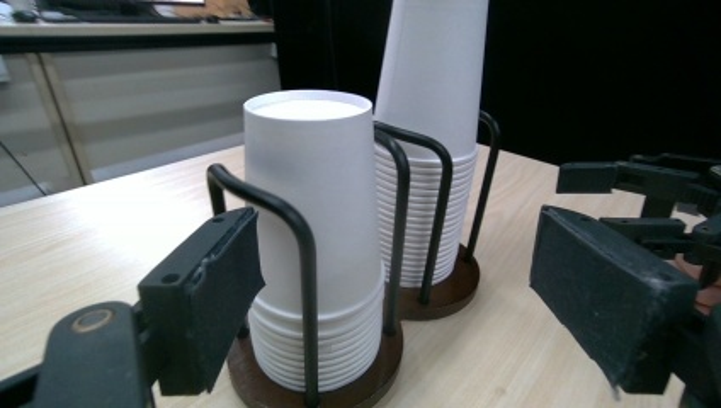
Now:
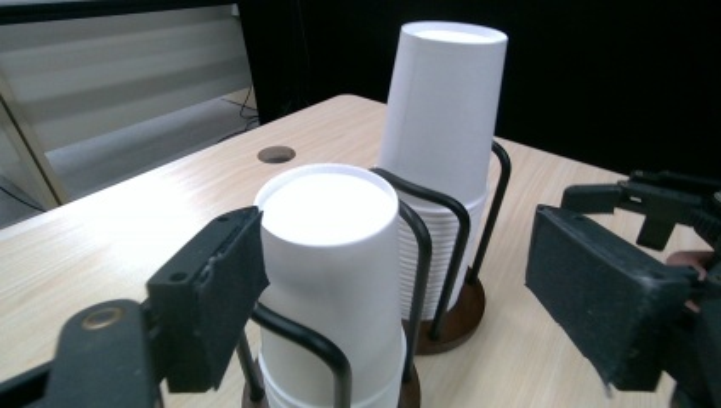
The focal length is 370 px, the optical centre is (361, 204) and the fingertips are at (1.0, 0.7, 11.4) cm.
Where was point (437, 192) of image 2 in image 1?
[422, 135]
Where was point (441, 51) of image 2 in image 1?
[425, 6]
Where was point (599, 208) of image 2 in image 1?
[597, 188]
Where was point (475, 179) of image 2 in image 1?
[461, 132]
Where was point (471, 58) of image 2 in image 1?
[453, 11]
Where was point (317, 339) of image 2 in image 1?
[290, 211]
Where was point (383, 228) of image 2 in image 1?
[353, 116]
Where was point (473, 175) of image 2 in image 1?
[459, 128]
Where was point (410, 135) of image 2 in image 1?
[400, 86]
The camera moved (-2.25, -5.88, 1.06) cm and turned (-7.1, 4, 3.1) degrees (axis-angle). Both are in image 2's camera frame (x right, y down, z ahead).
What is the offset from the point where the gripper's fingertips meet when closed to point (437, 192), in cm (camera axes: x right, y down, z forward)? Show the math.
Same point in image 1: (422, 135)
Lens distortion: small
Corrected for the turn = (422, 135) rotated by (7.1, -4, -3.1) degrees = (392, 84)
Disparity in y = 84 - 192 = -108 px
Pixels from centre = 84 - 204 = -120 px
Depth = (focal length * move down - pixels from centre * move ahead) / disparity = (370 * (-5.88) - (-120) * 1.06) / (-108) = (-2175.6 - (-127.2)) / (-108) = -2048.4 / (-108) = 19.0 cm
Right of the camera = (x - centre x) * depth / focal length = (437 - 361) * 19.0 / 370 = 3.9 cm
Down from the camera = (y - centre y) * depth / focal length = (192 - 204) * 19.0 / 370 = -0.6 cm
Offset = (right, down, depth) - fingertips = (3.9, -0.6, 19.0) - (1.0, 0.7, 11.4) = (2.9, -1.3, 7.6) cm
Is that point where the fingertips would close? no
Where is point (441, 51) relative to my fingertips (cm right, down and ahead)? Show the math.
Same point in image 1: (425, 6)
Lens distortion: small
Corrected for the turn = (425, 6) rotated by (7.1, -4, -3.1) degrees = (390, -58)
Disparity in y = -58 - 51 = -109 px
Pixels from centre = -58 - 204 = -262 px
Depth = (focal length * move down - pixels from centre * move ahead) / disparity = (370 * (-5.88) - (-262) * 1.06) / (-109) = (-2175.6 - (-277.72)) / (-109) = -1897.88 / (-109) = 17.4 cm
Right of the camera = (x - centre x) * depth / focal length = (441 - 361) * 17.4 / 370 = 3.8 cm
Down from the camera = (y - centre y) * depth / focal length = (51 - 204) * 17.4 / 370 = -7.2 cm
Offset = (right, down, depth) - fingertips = (3.8, -7.2, 17.4) - (1.0, 0.7, 11.4) = (2.8, -7.9, 6.0) cm
Is that point where the fingertips would close? no
